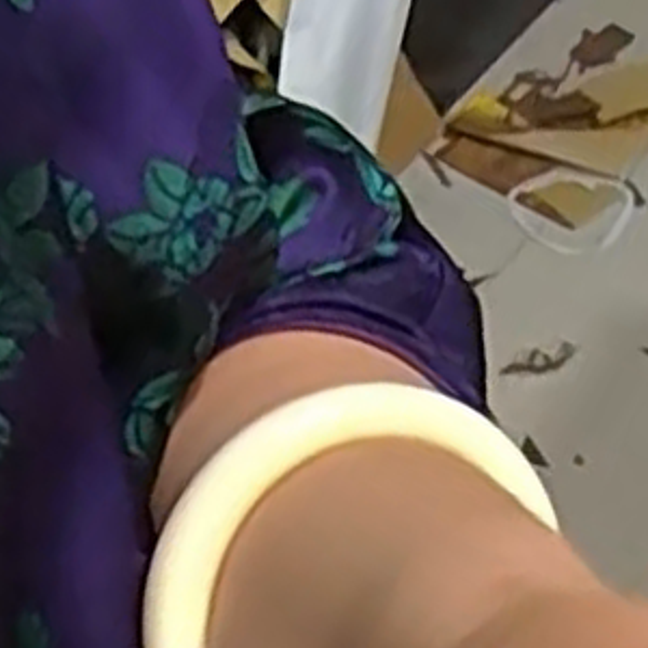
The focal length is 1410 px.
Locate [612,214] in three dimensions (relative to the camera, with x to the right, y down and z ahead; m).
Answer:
(0.312, -0.118, 1.498)

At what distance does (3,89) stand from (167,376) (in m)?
0.07

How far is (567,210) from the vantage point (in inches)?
59.81

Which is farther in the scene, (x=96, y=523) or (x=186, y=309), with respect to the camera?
(x=186, y=309)

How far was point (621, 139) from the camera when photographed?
5.018ft

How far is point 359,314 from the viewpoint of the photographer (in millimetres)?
335

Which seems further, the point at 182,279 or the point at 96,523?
the point at 182,279

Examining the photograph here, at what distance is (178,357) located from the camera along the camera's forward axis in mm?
294

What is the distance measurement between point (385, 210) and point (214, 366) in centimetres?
7.2

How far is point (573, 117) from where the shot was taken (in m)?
1.56

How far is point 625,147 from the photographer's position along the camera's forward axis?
1519 mm

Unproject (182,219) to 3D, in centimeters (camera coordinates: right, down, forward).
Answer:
(-2.8, -2.1, 28.7)

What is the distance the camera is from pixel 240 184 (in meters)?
0.30

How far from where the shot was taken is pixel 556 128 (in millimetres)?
1538

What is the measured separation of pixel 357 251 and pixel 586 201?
119.7cm

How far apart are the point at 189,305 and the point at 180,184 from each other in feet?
0.08

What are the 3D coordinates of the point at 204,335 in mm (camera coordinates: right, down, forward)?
(-24, 2, 294)

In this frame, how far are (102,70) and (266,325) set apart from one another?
0.08 m

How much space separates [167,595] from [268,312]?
0.09 m

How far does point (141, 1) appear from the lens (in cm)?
28.5
